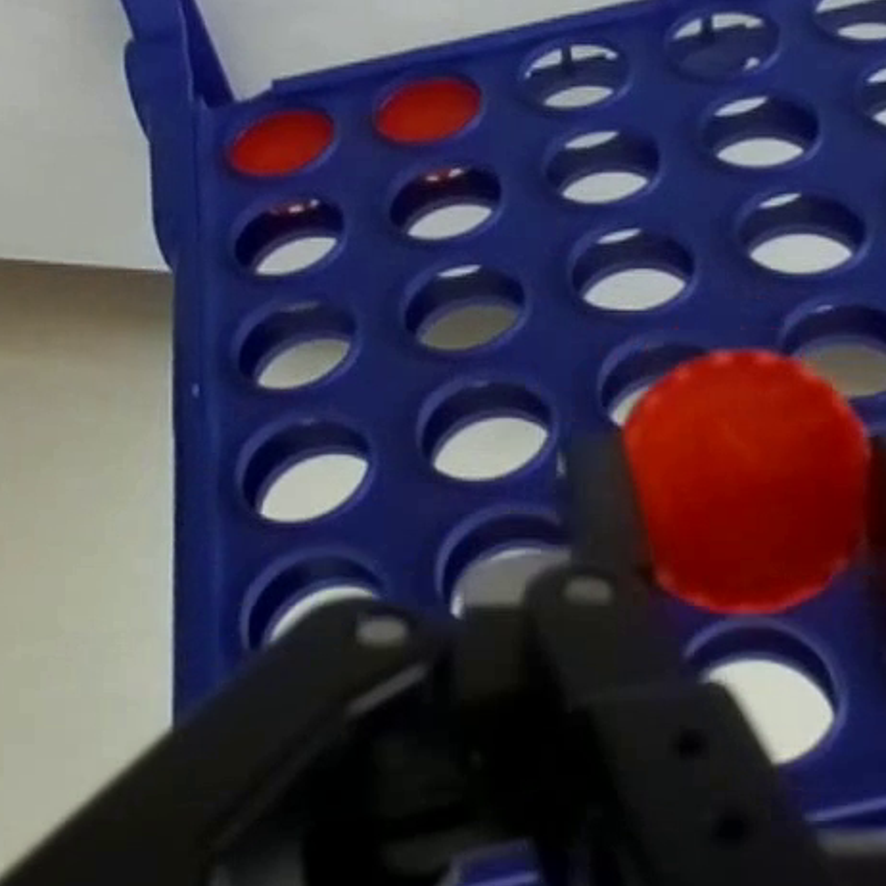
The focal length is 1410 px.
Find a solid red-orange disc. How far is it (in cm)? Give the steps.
Location: (746, 443)
Edges: (724, 352), (786, 607)
Apparent span = √((786 - 724)² + (607 - 352)²) = 262 px
Physical span ≈ 3.2 cm
Distance from the camera = focal length · physical span / apparent span = 1410 · 3.2 / 262 = 17.2 cm
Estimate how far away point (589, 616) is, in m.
0.123
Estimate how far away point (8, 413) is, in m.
0.444
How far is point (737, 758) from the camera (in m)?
0.096
